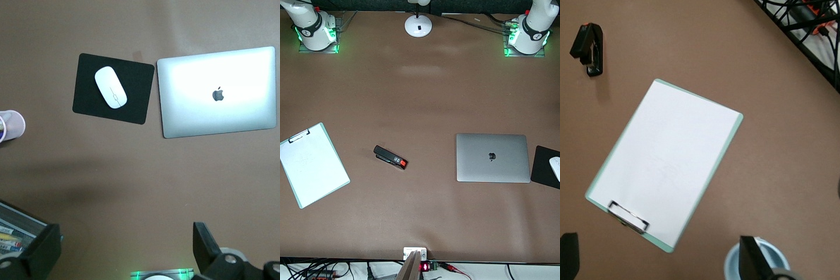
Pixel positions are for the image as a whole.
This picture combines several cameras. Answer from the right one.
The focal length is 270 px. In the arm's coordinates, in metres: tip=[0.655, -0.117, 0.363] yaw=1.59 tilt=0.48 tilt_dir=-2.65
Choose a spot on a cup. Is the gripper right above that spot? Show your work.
Cup: at (733, 277)
Where the gripper would land: (718, 232)
Offset right in the picture ~ 0.027 m
Offset up in the picture ~ -0.066 m
Picture right, in the arm's axes = (cos(yaw), sin(yaw)) = (cos(1.59), sin(1.59)) = (-0.019, 1.000)
Picture up, in the arm's axes = (-sin(yaw), cos(yaw)) = (-1.000, -0.019)
Move = offset right * picture right + offset up * picture up = 0.027 * (-0.019, 1.000) + (-0.066) * (-1.000, -0.019) = (0.065, 0.028) m
New position = tip + move = (0.655, -0.117) + (0.065, 0.028) = (0.720, -0.089) m
Length of the move = sqrt(0.065**2 + 0.028**2) = 0.071 m
Lined up (within 0.02 m)? 0.071 >= 0.02, so no
